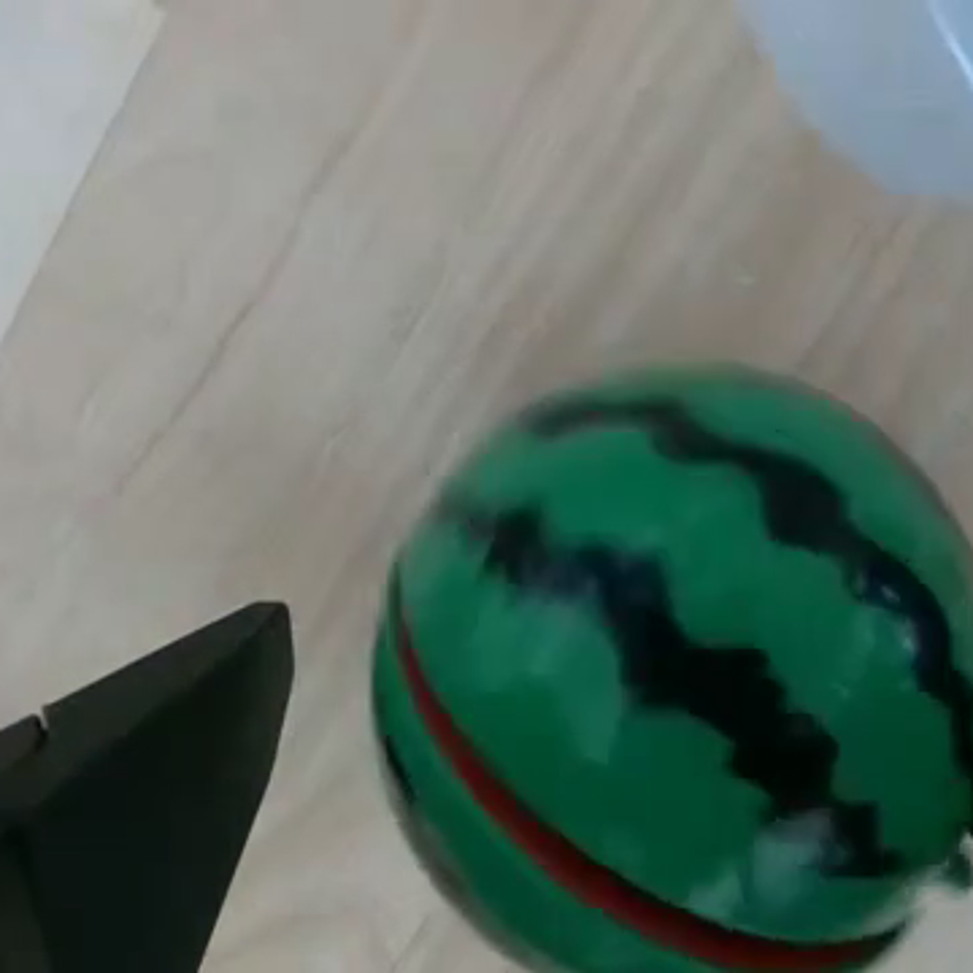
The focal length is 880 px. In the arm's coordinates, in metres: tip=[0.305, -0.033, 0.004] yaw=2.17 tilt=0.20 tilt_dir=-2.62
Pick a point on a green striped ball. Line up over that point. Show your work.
Green striped ball: pixel (693, 650)
Where the gripper would land: (604, 648)
Offset right in the picture: about 0.003 m
Offset up in the picture: about 0.012 m
Picture right, in the arm's axes = (cos(yaw), sin(yaw)) = (cos(2.17), sin(2.17)) = (-0.564, 0.826)
Picture up, in the arm's axes = (-sin(yaw), cos(yaw)) = (-0.826, -0.564)
Move = offset right * picture right + offset up * picture up = 0.003 * (-0.564, 0.826) + 0.012 * (-0.826, -0.564) = (-0.012, -0.004) m
New position = tip + move = (0.305, -0.033) + (-0.012, -0.004) = (0.293, -0.037) m
Distance to move = sqrt((-0.012)^2 + (-0.004)^2) = 0.013 m
Lined up to begin with (within 0.02 m)? 0.013 < 0.02, so yes
